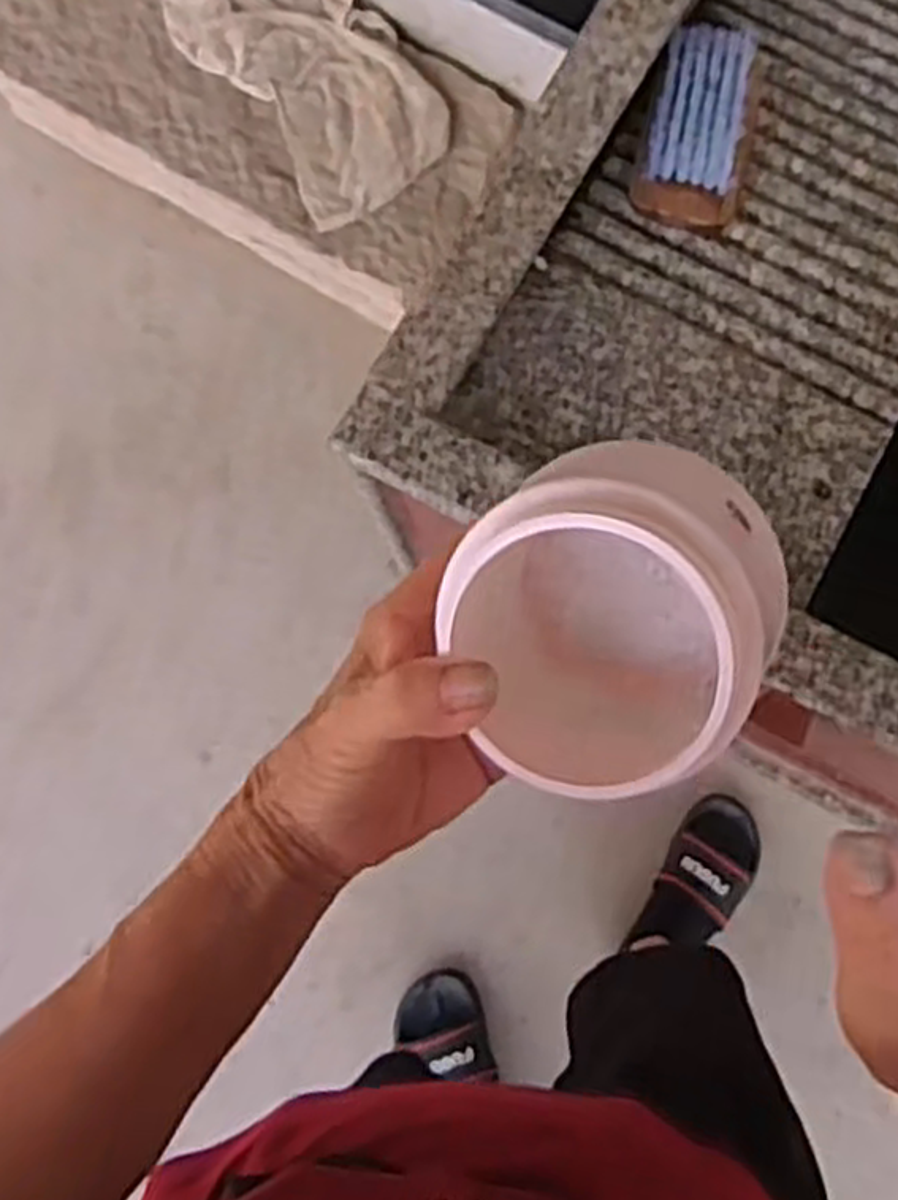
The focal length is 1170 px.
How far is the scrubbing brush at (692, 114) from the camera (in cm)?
64.7
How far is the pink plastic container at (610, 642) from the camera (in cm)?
37.3
